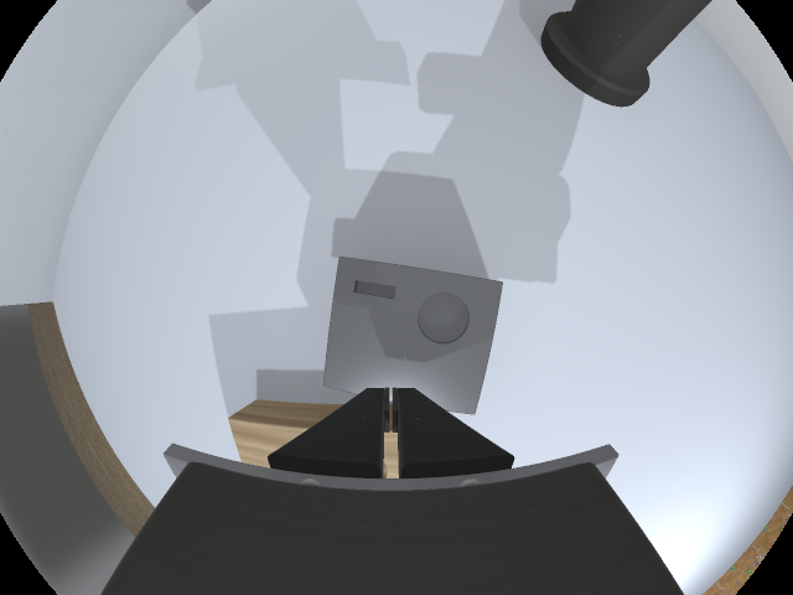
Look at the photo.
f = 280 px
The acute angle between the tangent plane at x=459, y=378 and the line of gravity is 90°.
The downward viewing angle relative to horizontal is 82°.
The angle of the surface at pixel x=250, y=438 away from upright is 90°.
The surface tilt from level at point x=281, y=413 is 90°.
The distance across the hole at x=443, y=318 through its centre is 1 in.
